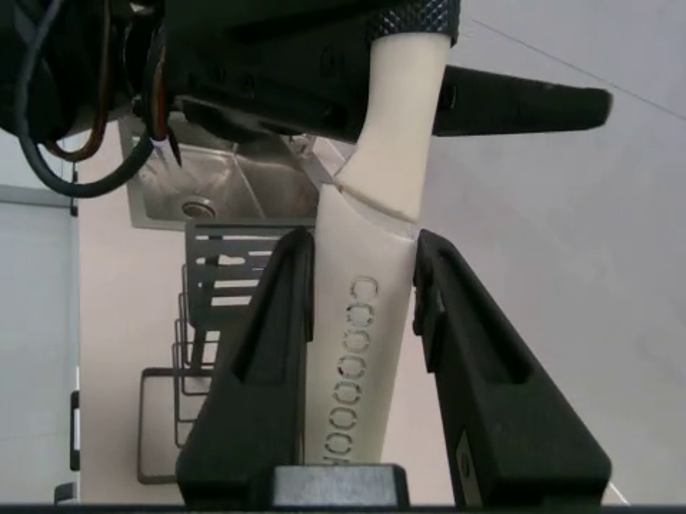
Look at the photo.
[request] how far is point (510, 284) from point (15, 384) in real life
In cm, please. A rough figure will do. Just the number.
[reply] 116
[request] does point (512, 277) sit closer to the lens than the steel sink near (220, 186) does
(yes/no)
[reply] Yes
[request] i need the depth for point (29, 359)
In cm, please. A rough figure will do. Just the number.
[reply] 117
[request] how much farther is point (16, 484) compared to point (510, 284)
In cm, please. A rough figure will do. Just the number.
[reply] 21
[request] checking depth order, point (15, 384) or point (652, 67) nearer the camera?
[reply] point (652, 67)
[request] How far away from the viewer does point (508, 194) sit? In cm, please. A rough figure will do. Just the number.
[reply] 75
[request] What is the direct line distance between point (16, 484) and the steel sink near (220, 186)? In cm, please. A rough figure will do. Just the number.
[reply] 76
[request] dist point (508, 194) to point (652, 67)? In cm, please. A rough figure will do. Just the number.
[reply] 25
